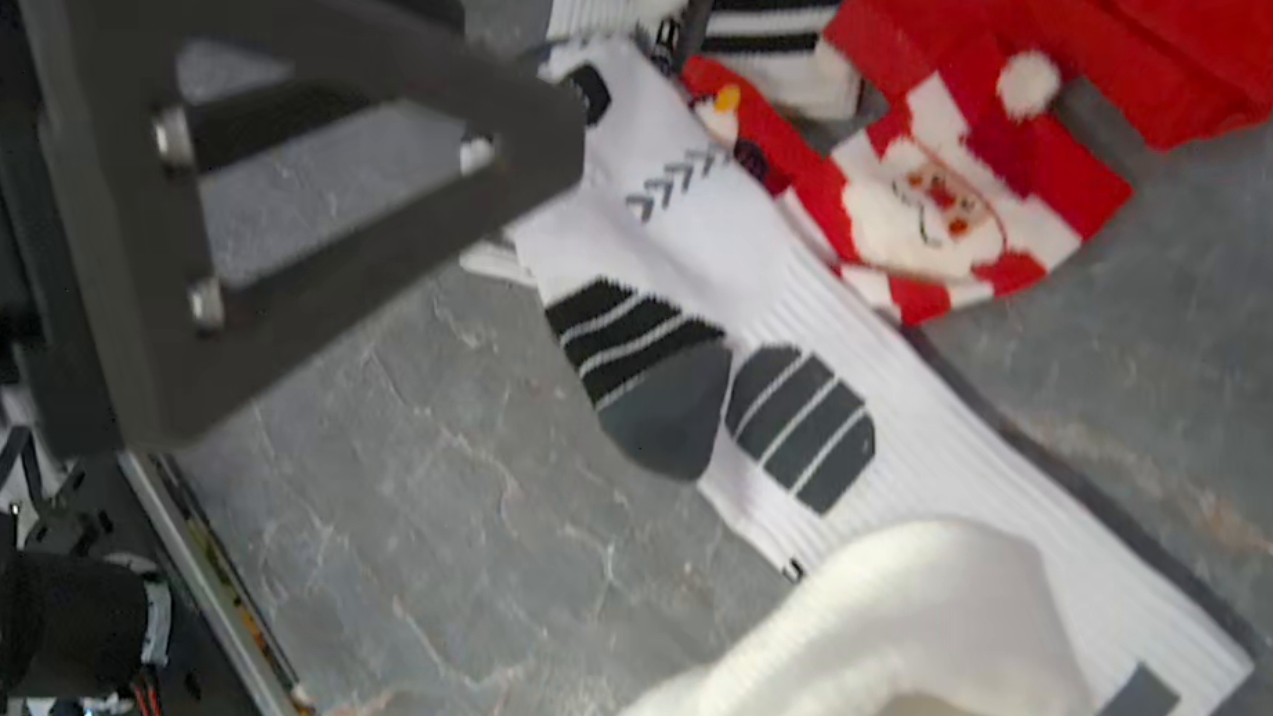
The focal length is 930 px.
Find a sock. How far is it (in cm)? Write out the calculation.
Position in the image: (850, 448)
Endpoints: (745, 536), (920, 361)
Apparent size = √((920 − 745)² + (536 − 361)²) = 247 px
Physical size ≈ 8.3 cm
Distance from the camera = focal length × physical size ÷ apparent size = 930 × 8.3 ÷ 247 = 31.3 cm
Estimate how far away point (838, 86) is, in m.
0.349
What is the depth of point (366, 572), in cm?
41.3
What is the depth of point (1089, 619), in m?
0.281
